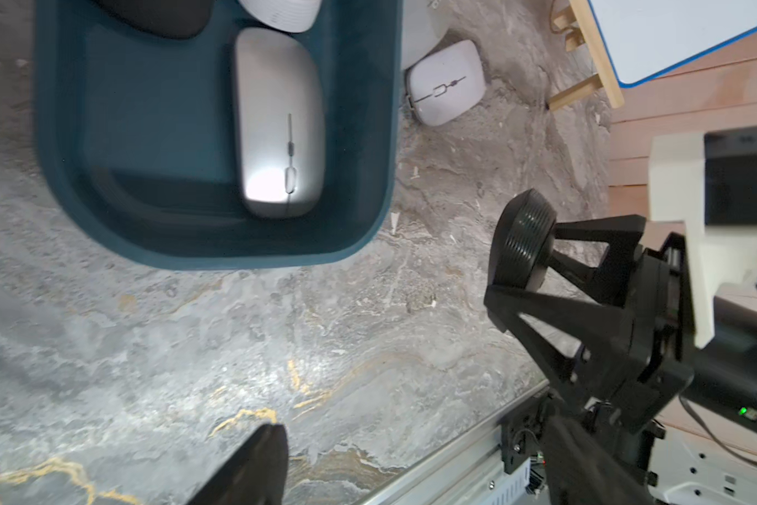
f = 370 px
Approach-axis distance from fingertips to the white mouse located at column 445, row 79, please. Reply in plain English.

Along the gripper's pointing direction, the white mouse located at column 445, row 79 lies ahead of the fingertips by 28.5 centimeters.

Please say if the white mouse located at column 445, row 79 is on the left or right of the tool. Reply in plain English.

To line up with the white mouse located at column 445, row 79, the gripper must shift right.

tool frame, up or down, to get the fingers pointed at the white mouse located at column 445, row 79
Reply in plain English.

To aim directly at the white mouse located at column 445, row 79, the end effector must shift, in its own frame, up.

